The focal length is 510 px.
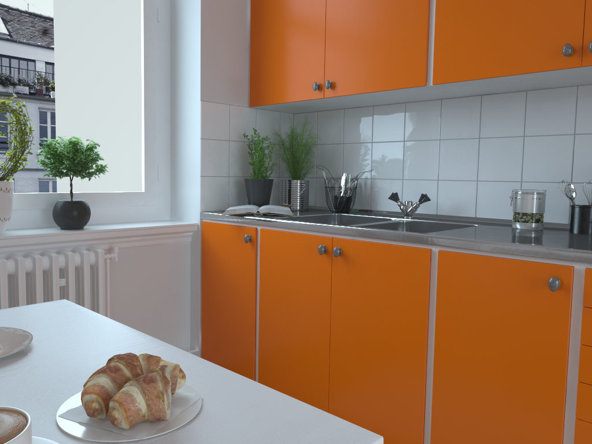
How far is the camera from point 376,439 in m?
0.55

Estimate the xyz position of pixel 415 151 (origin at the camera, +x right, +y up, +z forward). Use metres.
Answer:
(0.65, 0.31, 2.46)

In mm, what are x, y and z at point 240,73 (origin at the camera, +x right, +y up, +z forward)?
(-213, 752, 2701)

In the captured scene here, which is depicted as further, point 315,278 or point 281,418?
point 315,278

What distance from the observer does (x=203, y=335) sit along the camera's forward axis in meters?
2.60

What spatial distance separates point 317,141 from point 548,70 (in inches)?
54.1

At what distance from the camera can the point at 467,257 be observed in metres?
1.61

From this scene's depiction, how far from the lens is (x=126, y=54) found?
8.22 ft

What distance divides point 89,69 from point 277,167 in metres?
1.11

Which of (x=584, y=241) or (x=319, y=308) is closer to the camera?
(x=584, y=241)

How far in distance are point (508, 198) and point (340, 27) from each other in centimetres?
104

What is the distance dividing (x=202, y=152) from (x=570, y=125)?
1.62 meters

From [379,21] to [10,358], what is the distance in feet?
6.27

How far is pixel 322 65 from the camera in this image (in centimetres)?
237

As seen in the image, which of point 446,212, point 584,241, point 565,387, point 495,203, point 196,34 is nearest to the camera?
point 565,387

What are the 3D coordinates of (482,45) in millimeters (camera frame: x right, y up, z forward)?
(730, 616, 1854)

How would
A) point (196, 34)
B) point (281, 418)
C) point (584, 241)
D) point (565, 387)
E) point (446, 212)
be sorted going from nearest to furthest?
1. point (281, 418)
2. point (565, 387)
3. point (584, 241)
4. point (446, 212)
5. point (196, 34)

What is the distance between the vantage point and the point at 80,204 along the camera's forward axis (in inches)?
86.5

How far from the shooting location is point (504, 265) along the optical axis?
1.53 metres

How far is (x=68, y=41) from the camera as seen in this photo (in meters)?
2.30

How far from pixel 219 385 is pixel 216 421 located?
10 centimetres

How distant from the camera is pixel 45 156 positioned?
217cm

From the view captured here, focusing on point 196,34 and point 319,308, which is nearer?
point 319,308
